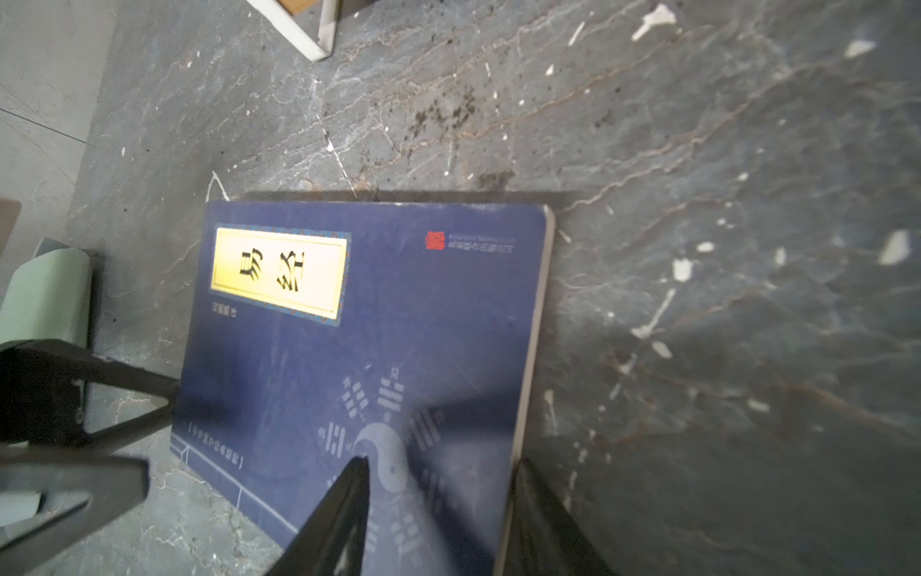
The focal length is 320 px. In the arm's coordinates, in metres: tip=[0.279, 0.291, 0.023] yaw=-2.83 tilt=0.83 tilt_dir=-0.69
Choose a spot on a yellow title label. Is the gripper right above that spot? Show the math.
Yellow title label: pixel (286, 270)
Going straight down, the gripper lands at: (440, 470)
Gap right in the picture ≈ -0.075 m
Gap up in the picture ≈ 0.066 m
Picture right, in the arm's axes = (cos(yaw), sin(yaw)) = (cos(-2.83), sin(-2.83)) = (-0.952, -0.307)
Picture up, in the arm's axes = (-sin(yaw), cos(yaw)) = (0.307, -0.952)
Move = gap right * picture right + gap up * picture up = -0.075 * (-0.952, -0.307) + 0.066 * (0.307, -0.952) = (0.092, -0.040) m
Target = tip + move = (0.279, 0.291) + (0.092, -0.040) = (0.371, 0.251) m
Distance to move = sqrt(0.092^2 + (-0.040)^2) = 0.100 m
Lined up (within 0.02 m)? 0.100 >= 0.02, so no
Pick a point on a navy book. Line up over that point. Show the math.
Navy book: pixel (362, 346)
Going straight down, the gripper lands at: (440, 470)
Gap right in the picture ≈ -0.031 m
Gap up in the picture ≈ 0.034 m
Picture right, in the arm's axes = (cos(yaw), sin(yaw)) = (cos(-2.83), sin(-2.83)) = (-0.952, -0.307)
Picture up, in the arm's axes = (-sin(yaw), cos(yaw)) = (0.307, -0.952)
Move = gap right * picture right + gap up * picture up = -0.031 * (-0.952, -0.307) + 0.034 * (0.307, -0.952) = (0.040, -0.023) m
Target = tip + move = (0.279, 0.291) + (0.040, -0.023) = (0.319, 0.268) m
Distance to move = sqrt(0.040^2 + (-0.023)^2) = 0.046 m
Already lined up (within 0.02 m)? 0.046 >= 0.02, so no
